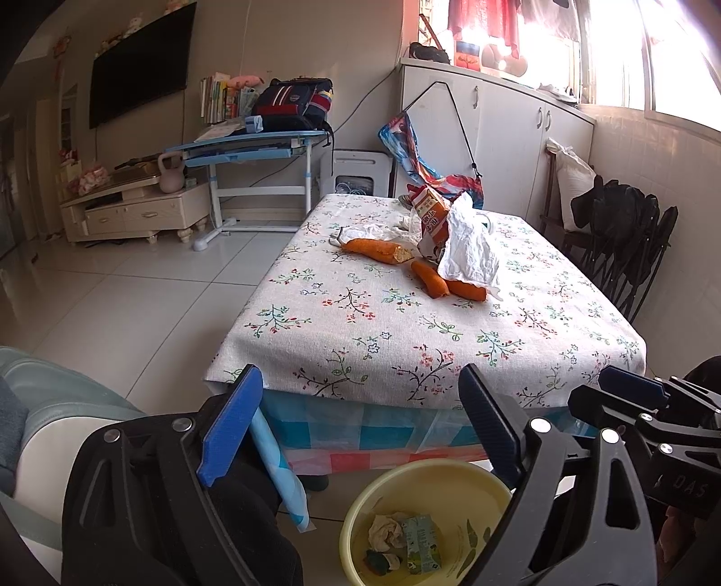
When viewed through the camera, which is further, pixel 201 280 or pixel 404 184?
pixel 404 184

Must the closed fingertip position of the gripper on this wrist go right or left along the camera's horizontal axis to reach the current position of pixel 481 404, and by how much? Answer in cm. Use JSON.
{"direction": "right", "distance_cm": 4.5}

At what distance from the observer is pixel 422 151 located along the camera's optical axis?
121.8cm

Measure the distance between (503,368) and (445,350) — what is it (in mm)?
55

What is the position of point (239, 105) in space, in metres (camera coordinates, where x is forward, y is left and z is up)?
(1.192, 0.671, 1.055)

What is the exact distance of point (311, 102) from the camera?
3.251ft

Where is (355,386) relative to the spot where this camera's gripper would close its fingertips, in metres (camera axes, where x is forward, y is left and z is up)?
(0.084, 0.002, -0.040)

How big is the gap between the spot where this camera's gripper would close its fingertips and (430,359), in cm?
10.1

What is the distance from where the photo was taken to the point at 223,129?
106.1 centimetres

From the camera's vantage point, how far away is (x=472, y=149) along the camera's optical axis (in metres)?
1.187

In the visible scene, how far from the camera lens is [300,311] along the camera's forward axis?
0.829 ft

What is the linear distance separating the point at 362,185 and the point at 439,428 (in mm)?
1292

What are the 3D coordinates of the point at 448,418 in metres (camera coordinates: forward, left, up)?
(0.248, -0.089, -0.126)

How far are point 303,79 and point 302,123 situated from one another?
306 millimetres

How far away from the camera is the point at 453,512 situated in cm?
32.8

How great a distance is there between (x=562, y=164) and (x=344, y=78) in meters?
1.290

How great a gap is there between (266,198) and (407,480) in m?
1.655

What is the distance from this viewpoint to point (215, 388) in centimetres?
20.8

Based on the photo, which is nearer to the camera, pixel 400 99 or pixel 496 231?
pixel 496 231

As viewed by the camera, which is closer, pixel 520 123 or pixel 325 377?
pixel 325 377

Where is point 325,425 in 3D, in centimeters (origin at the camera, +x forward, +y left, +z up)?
(26.3, 3.4, -13.7)

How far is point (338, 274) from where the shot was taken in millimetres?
317

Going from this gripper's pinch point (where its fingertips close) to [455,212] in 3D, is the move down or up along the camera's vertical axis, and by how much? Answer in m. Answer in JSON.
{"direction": "up", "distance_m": 0.138}

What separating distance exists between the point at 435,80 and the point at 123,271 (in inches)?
75.06

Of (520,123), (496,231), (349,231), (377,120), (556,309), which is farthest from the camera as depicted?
(377,120)

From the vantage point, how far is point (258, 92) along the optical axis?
1225 mm

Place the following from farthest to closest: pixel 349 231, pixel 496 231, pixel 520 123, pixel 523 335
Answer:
pixel 520 123, pixel 496 231, pixel 349 231, pixel 523 335
